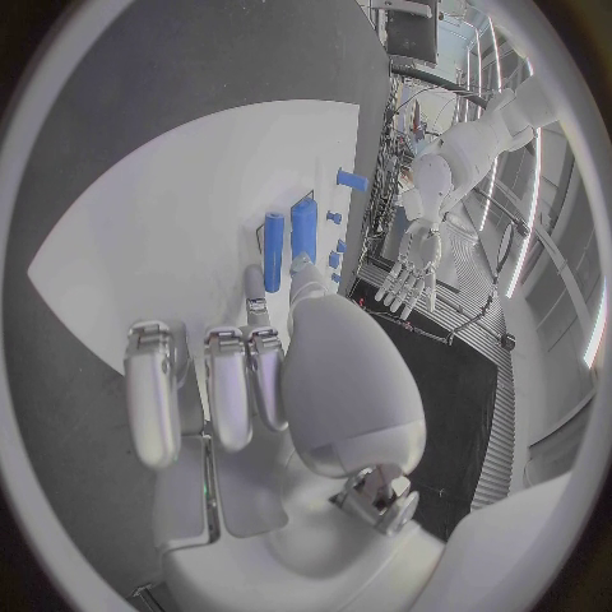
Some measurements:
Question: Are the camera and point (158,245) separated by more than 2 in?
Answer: Yes

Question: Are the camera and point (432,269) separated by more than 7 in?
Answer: Yes

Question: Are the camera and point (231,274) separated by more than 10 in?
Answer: No

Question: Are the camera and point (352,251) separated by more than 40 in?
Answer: No

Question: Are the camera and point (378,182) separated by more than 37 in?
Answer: No

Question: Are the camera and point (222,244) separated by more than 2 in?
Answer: Yes

